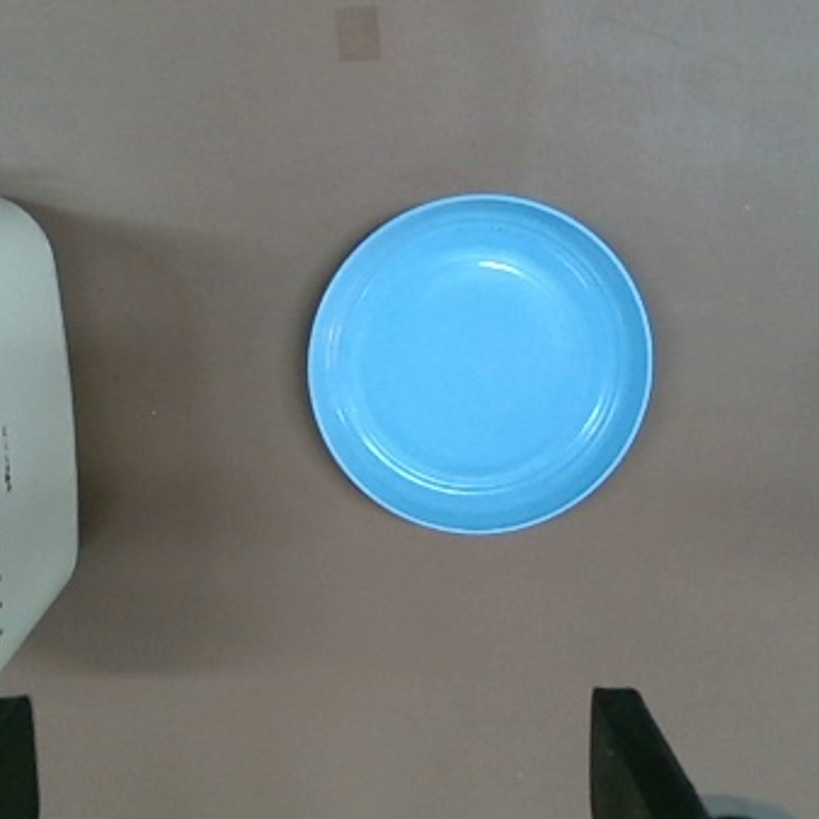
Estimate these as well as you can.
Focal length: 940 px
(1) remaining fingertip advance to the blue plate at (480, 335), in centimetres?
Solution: 39.4 centimetres.
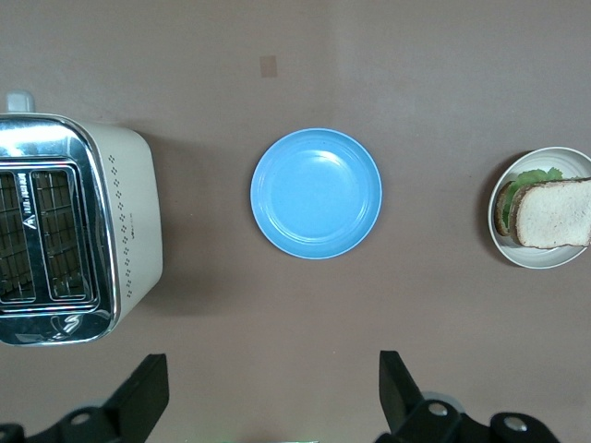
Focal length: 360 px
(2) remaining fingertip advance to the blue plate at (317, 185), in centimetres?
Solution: 39.7 centimetres.
